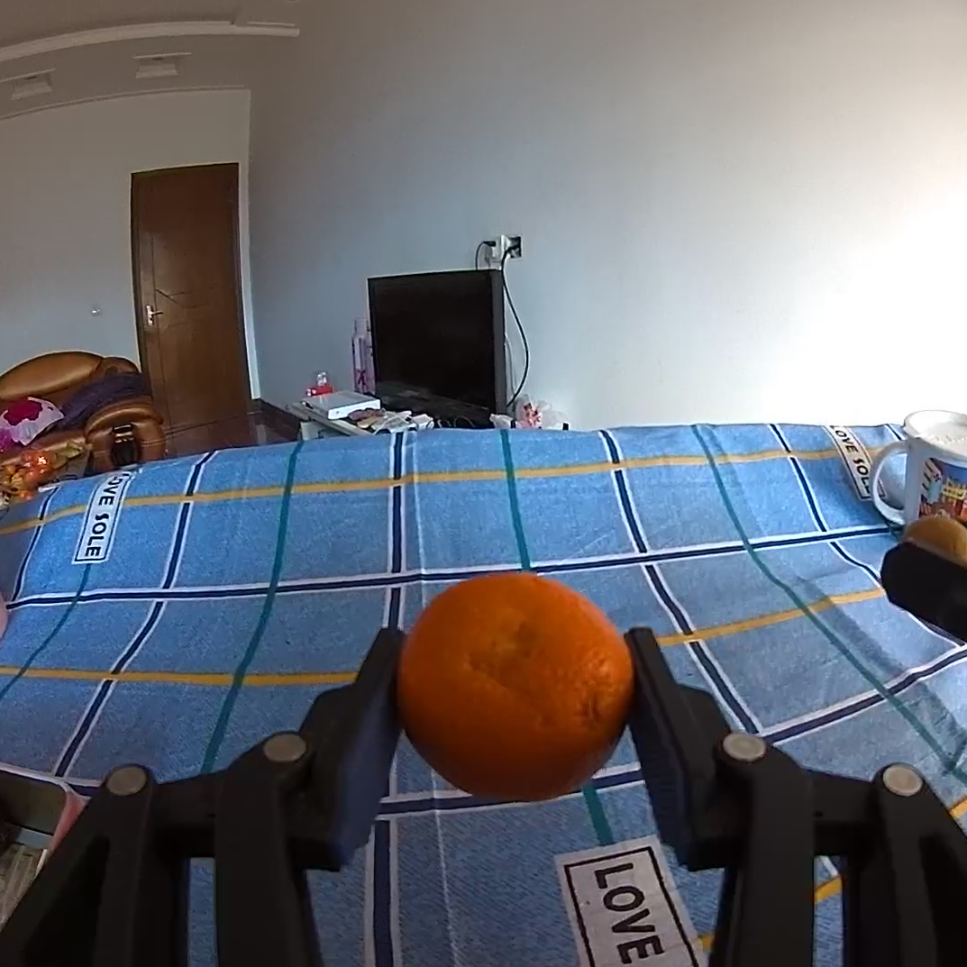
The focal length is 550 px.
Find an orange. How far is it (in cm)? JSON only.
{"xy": [517, 680], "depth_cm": 8.9}
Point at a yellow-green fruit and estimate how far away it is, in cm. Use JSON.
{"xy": [943, 533], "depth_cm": 11.8}
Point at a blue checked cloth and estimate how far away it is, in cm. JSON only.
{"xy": [251, 575], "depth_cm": 31.4}
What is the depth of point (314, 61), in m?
2.265
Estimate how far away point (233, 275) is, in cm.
363.3
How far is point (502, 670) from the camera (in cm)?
9.0
